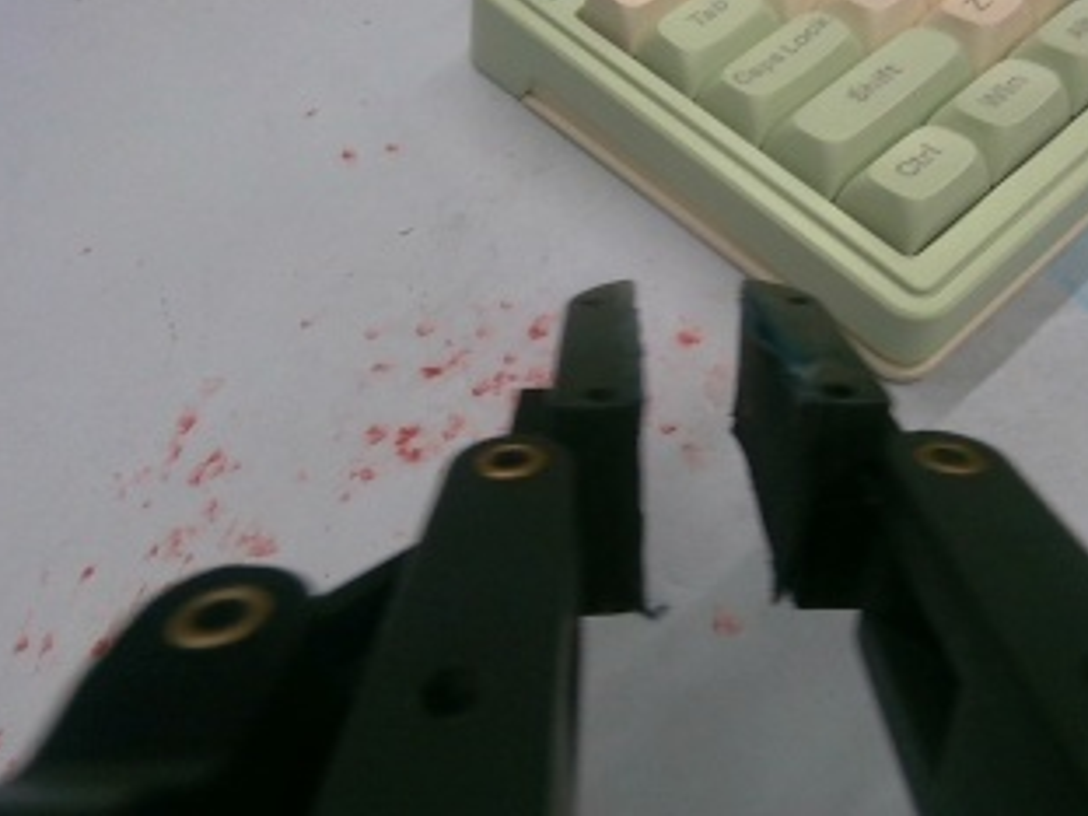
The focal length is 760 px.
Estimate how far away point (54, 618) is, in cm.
14.6
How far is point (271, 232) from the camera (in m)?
0.189
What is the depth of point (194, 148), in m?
0.210
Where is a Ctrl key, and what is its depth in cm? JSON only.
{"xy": [921, 183], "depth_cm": 13.1}
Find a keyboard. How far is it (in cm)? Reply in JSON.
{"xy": [886, 127], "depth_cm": 14.0}
